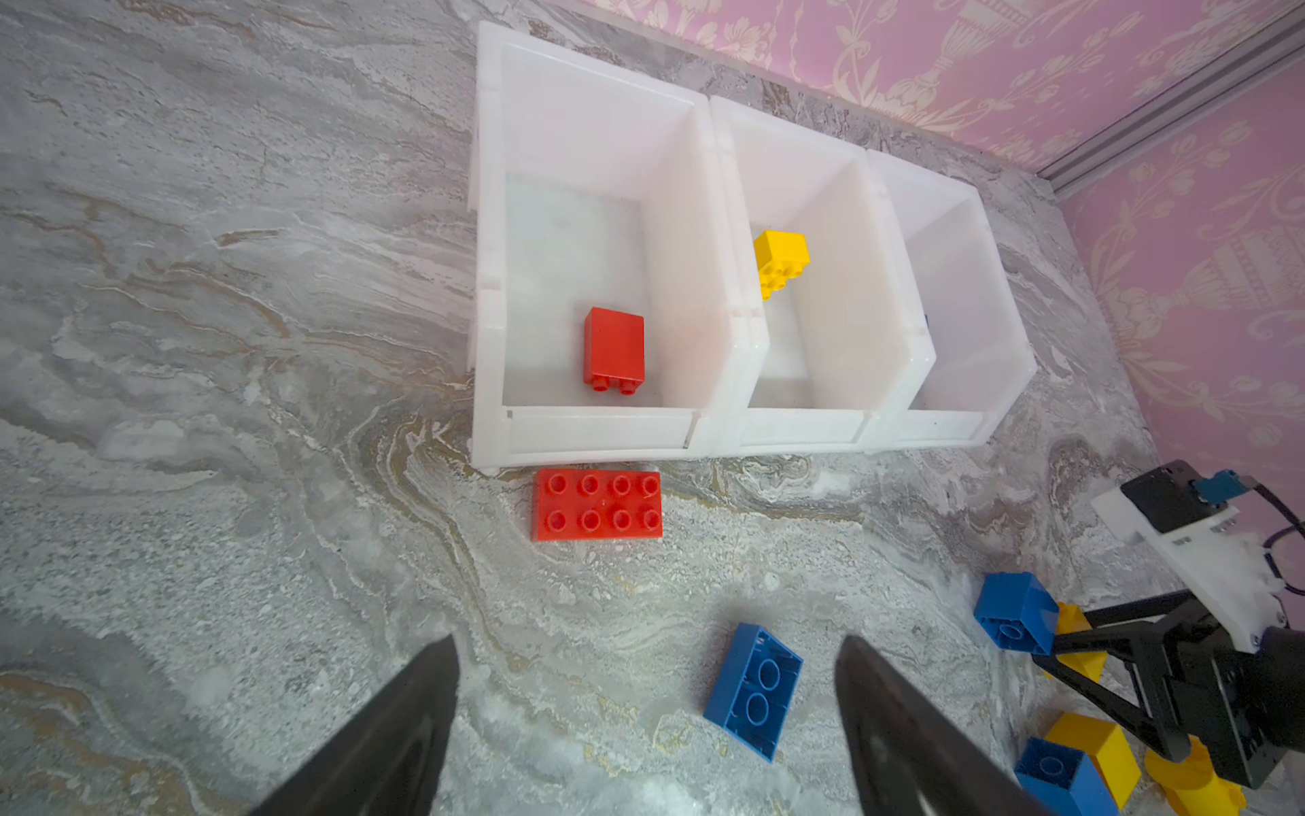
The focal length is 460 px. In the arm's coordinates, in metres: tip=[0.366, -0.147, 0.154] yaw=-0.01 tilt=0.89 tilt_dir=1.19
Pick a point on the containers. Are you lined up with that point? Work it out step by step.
Containers: at (600, 431)
Going straight down, the gripper lands at: (520, 616)
Error right in the image ≈ 0.023 m
Error up in the image ≈ 0.077 m
Image right, in the arm's axes = (cos(yaw), sin(yaw)) = (cos(-0.01), sin(-0.01)) = (1.000, -0.010)
Image up, in the arm's axes = (-sin(yaw), cos(yaw)) = (0.010, 1.000)
Move = error right × image right + error up × image up = 0.023 × (1.000, -0.010) + 0.077 × (0.010, 1.000) = (0.024, 0.077) m
Target = tip + move = (0.366, -0.147) + (0.024, 0.077) = (0.390, -0.070) m
Distance to move = √(0.024² + 0.077²) = 0.081 m
Lined up (within 0.02 m)? 0.081 ≥ 0.02, so no
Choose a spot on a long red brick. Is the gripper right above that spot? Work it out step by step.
Long red brick: at (596, 507)
Going straight down, the gripper lands at: (520, 616)
Error right in the image ≈ 0.030 m
Error up in the image ≈ 0.047 m
Image right, in the arm's axes = (cos(yaw), sin(yaw)) = (cos(-0.01), sin(-0.01)) = (1.000, -0.010)
Image up, in the arm's axes = (-sin(yaw), cos(yaw)) = (0.010, 1.000)
Move = error right × image right + error up × image up = 0.030 × (1.000, -0.010) + 0.047 × (0.010, 1.000) = (0.030, 0.047) m
Target = tip + move = (0.366, -0.147) + (0.030, 0.047) = (0.396, -0.100) m
Distance to move = √(0.030² + 0.047²) = 0.056 m
Lined up (within 0.02 m)? 0.056 ≥ 0.02, so no
